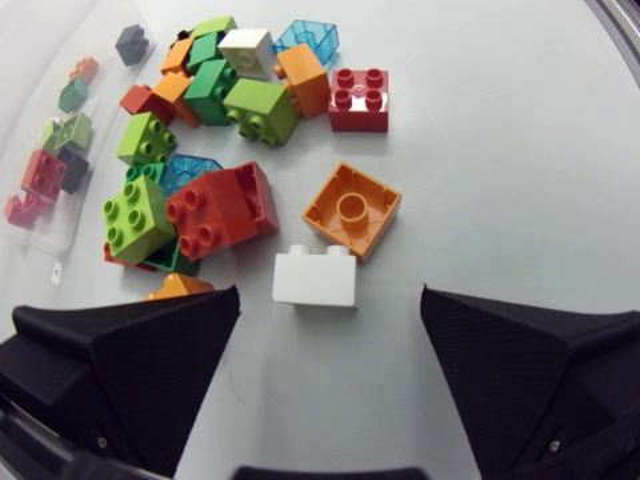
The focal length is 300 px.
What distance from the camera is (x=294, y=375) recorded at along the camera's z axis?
0.135m

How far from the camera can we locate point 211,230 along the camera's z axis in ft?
0.370

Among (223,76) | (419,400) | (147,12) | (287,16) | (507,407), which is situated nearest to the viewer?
(507,407)

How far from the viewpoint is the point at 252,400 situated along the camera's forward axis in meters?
0.135

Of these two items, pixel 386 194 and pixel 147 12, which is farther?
pixel 147 12

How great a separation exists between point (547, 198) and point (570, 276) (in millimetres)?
45

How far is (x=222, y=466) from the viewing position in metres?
0.127

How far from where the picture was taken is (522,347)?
0.050m

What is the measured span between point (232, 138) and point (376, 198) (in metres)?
0.100

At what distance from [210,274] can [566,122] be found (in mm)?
239

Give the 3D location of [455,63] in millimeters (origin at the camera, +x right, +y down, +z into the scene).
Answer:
(90, -116, 161)

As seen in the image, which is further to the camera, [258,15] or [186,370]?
[258,15]

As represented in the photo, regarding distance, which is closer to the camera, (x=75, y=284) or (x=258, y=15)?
(x=75, y=284)

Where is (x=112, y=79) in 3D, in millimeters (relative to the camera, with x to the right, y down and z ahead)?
(-184, -135, 190)

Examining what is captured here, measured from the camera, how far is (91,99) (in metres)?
0.174

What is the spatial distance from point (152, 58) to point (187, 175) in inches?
7.24

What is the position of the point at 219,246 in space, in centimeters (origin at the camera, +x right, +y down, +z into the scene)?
(-4.1, 0.3, 11.9)

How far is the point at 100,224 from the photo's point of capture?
182 millimetres

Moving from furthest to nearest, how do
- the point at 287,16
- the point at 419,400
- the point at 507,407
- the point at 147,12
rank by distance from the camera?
1. the point at 147,12
2. the point at 287,16
3. the point at 419,400
4. the point at 507,407

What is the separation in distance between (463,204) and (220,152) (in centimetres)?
14.3

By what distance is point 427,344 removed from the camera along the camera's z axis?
5.01 inches

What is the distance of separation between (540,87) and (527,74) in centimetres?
1.4

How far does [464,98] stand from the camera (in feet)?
0.504
